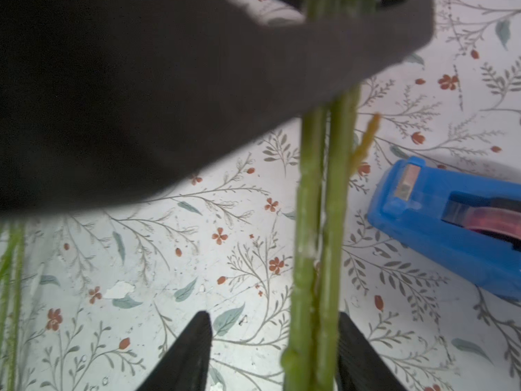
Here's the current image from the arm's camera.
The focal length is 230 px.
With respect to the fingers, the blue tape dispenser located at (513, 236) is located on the right.
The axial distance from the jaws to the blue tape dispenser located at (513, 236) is 4.3 cm.
